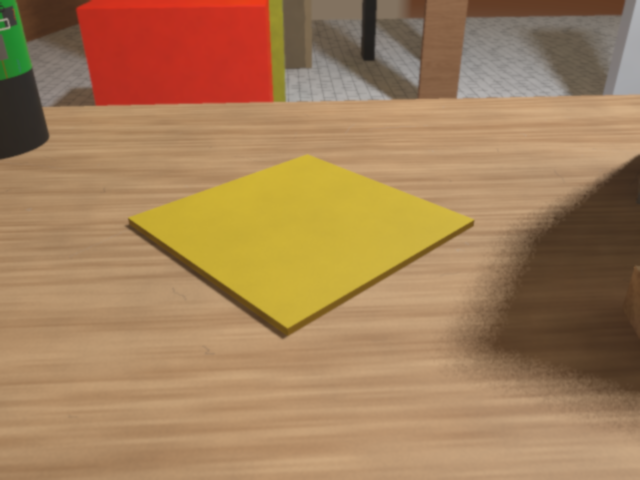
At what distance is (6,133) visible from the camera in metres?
0.30

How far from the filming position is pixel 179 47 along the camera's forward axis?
74.26 inches

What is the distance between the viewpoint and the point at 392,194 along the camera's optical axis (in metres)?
0.26

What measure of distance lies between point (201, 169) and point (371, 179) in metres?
0.09

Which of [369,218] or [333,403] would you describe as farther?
[369,218]

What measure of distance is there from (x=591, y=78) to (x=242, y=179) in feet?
10.14

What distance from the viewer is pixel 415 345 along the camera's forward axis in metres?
0.17

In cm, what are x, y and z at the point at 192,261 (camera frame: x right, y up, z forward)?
(-4.6, -0.8, 21.0)

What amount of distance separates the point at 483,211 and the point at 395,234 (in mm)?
49

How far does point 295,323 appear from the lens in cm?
17.8

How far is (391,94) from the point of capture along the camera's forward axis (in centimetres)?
268.3

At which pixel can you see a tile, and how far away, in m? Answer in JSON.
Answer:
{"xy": [299, 237], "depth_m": 0.225}

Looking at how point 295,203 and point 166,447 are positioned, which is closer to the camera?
point 166,447

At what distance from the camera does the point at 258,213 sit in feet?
0.80

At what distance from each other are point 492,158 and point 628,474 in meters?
0.20

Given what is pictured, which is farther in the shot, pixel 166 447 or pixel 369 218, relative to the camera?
pixel 369 218

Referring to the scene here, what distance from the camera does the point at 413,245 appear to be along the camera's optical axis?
21.9 centimetres

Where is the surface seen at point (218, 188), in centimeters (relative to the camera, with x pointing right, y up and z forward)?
(-4.7, 2.4, 26.4)
